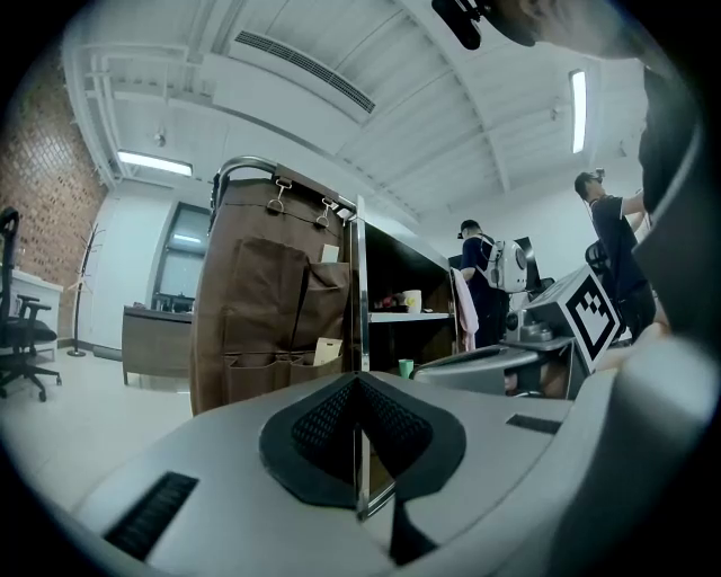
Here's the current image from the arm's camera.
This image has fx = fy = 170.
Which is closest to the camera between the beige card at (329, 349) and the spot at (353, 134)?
the beige card at (329, 349)
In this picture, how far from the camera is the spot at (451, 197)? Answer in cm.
304.2 centimeters
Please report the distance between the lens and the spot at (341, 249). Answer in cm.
41.6 centimeters
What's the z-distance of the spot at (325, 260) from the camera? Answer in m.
0.292 meters
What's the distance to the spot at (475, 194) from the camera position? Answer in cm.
284.7 centimeters
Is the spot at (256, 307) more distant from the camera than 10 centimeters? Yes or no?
yes
